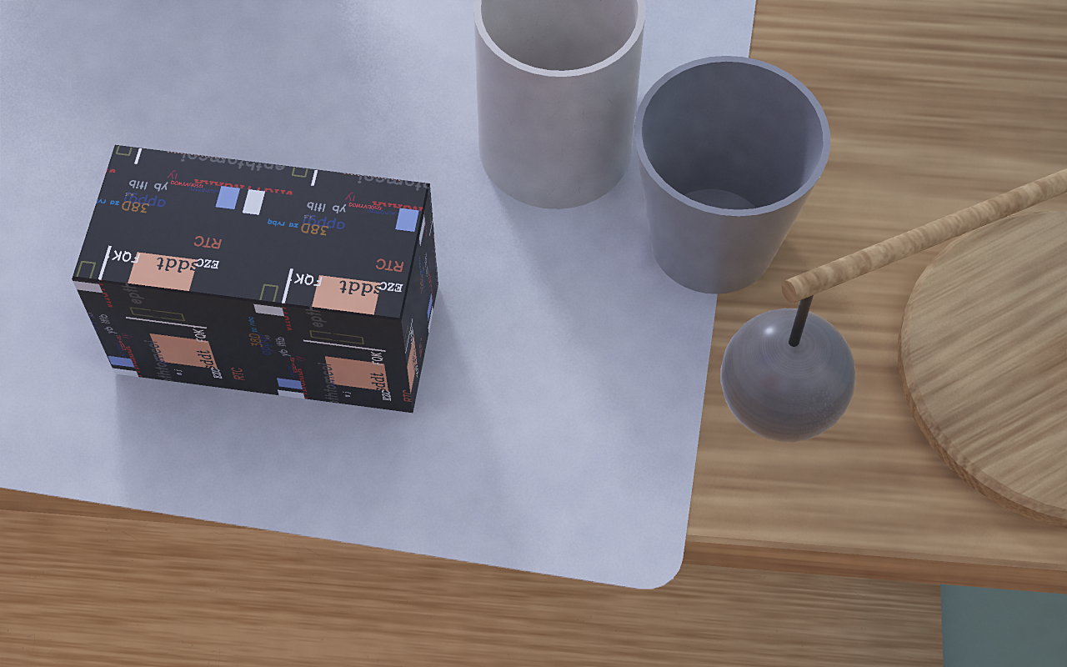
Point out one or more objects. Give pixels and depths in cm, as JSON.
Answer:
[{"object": "ball", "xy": [788, 376], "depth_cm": 51.8}, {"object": "cup", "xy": [726, 162], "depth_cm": 74.4}]

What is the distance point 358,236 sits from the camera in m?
0.655

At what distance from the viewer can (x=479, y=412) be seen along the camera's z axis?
70.8 cm

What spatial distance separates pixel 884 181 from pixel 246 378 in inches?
11.80

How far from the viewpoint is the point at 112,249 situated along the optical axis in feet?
2.138

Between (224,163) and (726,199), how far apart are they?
22.6cm

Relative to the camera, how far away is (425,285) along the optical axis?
27.34 inches

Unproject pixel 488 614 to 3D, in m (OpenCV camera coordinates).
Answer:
(-0.041, 0.255, 1.527)

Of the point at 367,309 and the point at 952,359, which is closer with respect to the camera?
the point at 367,309

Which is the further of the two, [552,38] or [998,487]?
[552,38]

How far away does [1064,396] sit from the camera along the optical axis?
2.292ft

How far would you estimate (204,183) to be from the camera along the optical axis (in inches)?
26.25

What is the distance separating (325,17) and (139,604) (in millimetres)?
862

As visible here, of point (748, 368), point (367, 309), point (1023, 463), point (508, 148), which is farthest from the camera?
point (508, 148)

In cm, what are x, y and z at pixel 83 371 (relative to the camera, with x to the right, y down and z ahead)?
(-19.1, 1.6, 71.6)

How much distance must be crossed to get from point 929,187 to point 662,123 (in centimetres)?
14.0

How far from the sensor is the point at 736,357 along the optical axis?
0.529 metres

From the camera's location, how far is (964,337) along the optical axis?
2.336ft
